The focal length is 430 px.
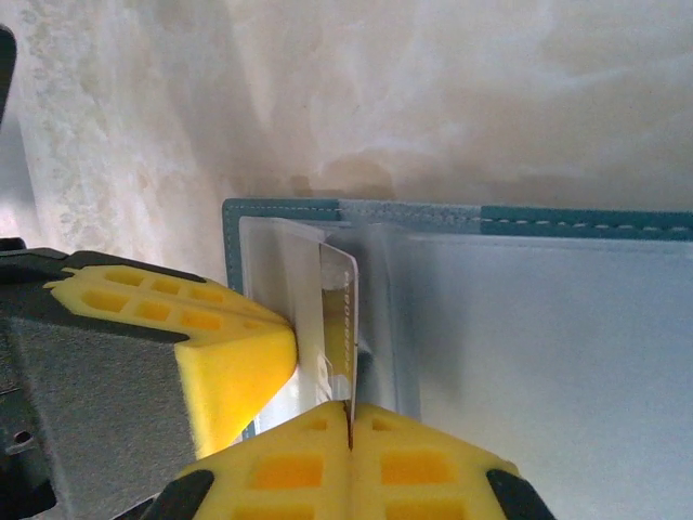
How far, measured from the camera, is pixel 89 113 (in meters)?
0.26

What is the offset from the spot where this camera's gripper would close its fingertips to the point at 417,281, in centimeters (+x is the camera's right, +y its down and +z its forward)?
(1.5, -3.2, 0.3)

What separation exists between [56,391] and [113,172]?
0.19m

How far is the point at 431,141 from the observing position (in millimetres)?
88

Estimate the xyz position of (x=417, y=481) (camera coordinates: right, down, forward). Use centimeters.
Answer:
(1.2, 3.6, 7.1)

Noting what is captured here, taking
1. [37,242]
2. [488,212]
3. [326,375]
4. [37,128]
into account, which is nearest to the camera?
[488,212]

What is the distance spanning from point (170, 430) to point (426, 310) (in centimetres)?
6.7

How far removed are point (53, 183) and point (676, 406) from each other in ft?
1.51

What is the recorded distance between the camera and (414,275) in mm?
97

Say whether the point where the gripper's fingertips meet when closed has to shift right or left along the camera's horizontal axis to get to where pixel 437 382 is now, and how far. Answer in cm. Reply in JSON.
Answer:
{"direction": "right", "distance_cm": 2.0}

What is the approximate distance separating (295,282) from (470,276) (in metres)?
0.06

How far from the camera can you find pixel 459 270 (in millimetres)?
88

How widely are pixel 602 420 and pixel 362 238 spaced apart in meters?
0.06

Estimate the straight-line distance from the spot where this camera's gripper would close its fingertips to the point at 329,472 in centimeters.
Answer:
3.0

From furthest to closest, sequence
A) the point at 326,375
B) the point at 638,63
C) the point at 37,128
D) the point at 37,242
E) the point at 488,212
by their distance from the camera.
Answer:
the point at 37,242 → the point at 37,128 → the point at 326,375 → the point at 488,212 → the point at 638,63

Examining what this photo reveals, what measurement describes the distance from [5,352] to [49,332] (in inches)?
0.47

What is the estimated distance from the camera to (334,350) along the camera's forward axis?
11.1cm

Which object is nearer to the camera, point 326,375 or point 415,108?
point 415,108

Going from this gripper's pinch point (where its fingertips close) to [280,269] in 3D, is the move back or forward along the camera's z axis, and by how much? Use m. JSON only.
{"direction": "forward", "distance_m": 0.038}

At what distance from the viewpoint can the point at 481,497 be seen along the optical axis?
5.7 cm

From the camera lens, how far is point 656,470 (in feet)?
0.22

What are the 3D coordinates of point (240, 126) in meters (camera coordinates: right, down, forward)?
(-0.035, -0.045, 0.139)

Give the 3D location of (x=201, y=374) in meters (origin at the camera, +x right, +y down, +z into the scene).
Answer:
(-0.034, 0.026, 0.099)

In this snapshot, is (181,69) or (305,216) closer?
(305,216)

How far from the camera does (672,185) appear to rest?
0.198ft

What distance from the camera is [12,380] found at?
0.308 feet

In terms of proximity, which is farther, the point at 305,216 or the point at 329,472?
the point at 305,216
